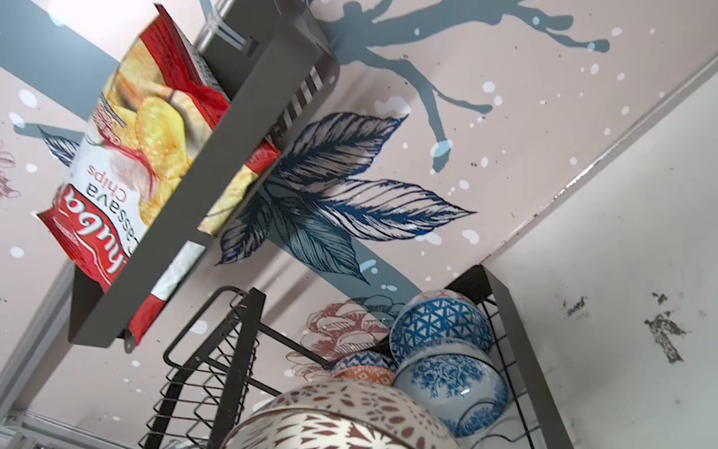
From the viewpoint of this photo, the surface at 141,144 is 41.2 cm away.
Depth comparison of the surface at 3,103 and the surface at 262,14: the farther is the surface at 3,103.
The vector from the surface at 262,14 to the surface at 292,370 has a length of 52.6 cm.
Judging by eye, the surface at 105,384 is 72.6 cm from the camera.
In this image, the depth of the surface at 292,370 is roughly 72.4 cm.
The surface at 207,272 lies at roughly 63.0 cm from the camera.
Seen from the camera, the surface at 713,375 lies at a depth of 29.0 cm.
